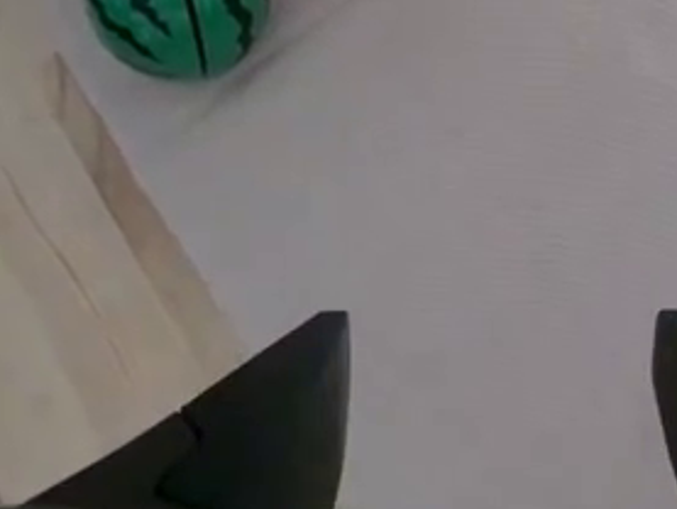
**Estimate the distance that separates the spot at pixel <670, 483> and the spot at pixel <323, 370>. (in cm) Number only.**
21.5

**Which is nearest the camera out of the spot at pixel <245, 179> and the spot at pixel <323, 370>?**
spot at pixel <323, 370>

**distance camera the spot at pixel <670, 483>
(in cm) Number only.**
25.9

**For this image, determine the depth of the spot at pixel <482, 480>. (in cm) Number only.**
27.6

